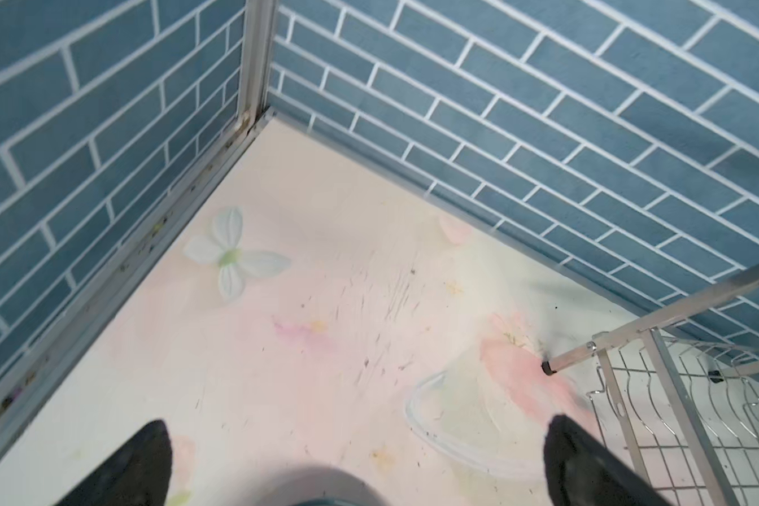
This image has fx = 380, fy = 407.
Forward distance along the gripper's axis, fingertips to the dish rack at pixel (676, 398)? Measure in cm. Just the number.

16.4

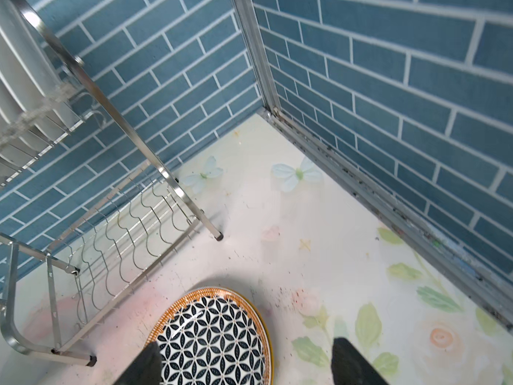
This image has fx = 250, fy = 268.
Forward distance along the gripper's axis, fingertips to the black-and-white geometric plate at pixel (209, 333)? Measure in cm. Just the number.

20.0

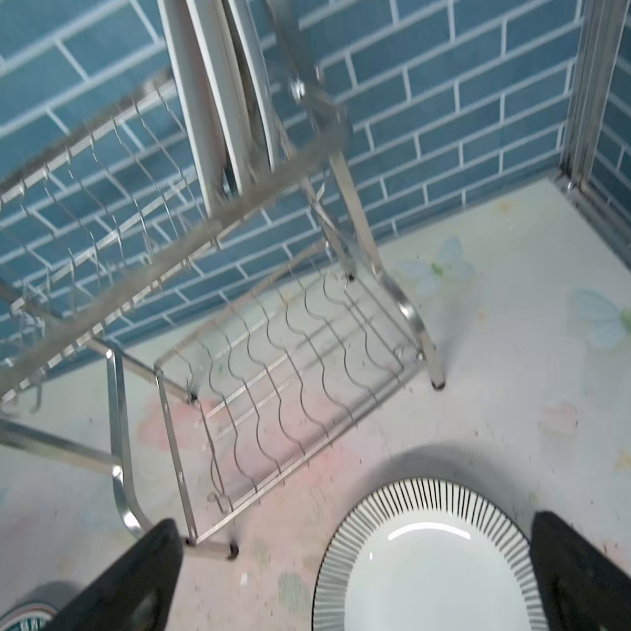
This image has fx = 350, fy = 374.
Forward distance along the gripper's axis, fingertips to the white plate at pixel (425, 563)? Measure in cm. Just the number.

14.6

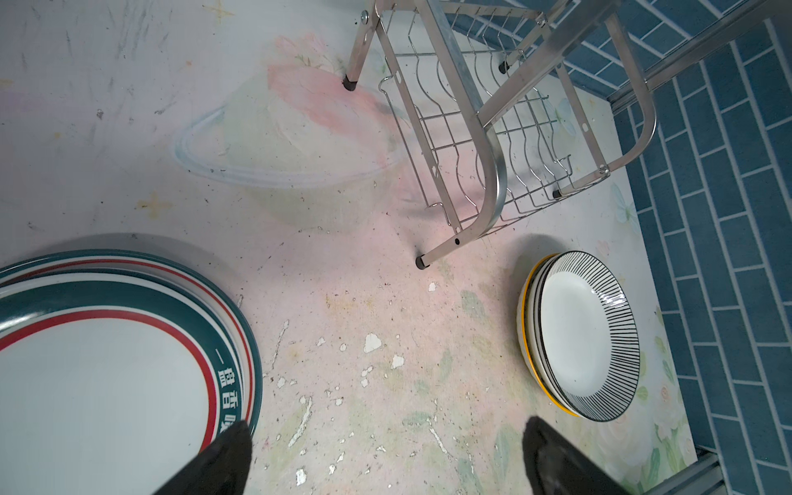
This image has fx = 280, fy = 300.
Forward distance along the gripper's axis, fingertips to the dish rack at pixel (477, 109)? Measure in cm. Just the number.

16.6

